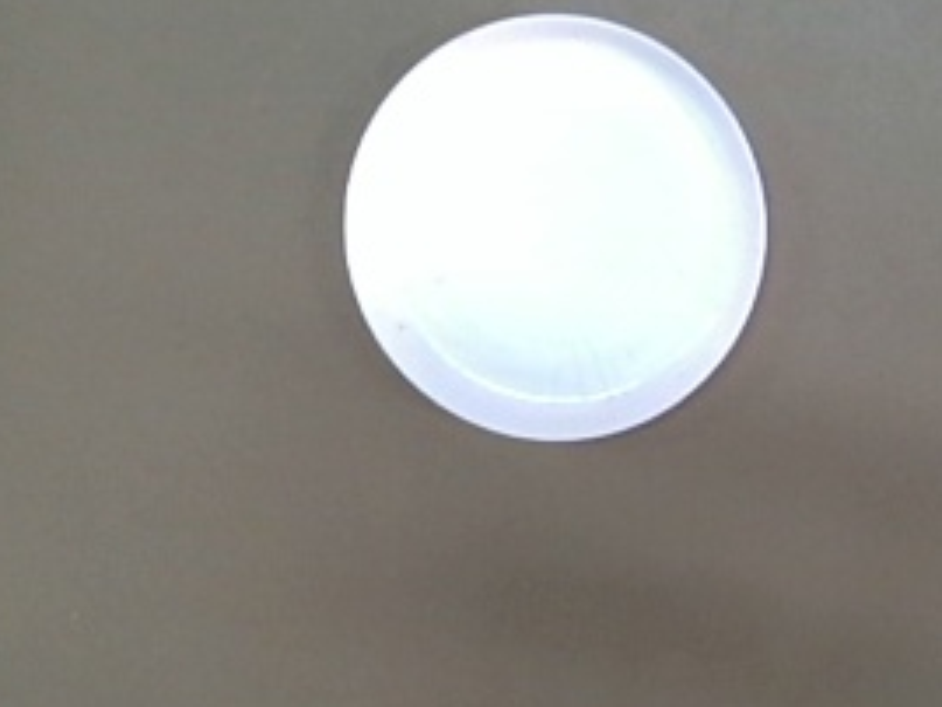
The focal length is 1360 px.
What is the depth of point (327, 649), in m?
0.67
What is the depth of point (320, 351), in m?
0.64
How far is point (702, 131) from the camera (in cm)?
58.7
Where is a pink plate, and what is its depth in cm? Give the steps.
Position in the image: (555, 222)
Edges: (556, 15), (556, 442)
Size in the image = 442 - 15 = 427 px
True size ~ 18.8 cm
Depth = focal length * true size / size in the image = 1360 * 18.8 / 427 = 59.9 cm
